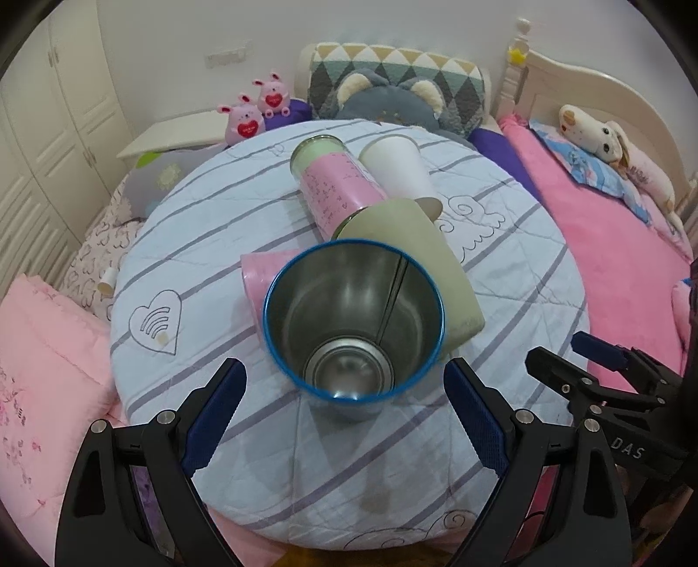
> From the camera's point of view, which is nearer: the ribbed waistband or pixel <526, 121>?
I can't tell, because I don't see any ribbed waistband.
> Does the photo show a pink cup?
yes
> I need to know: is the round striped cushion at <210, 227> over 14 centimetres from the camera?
yes
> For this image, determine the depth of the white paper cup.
23.2 centimetres
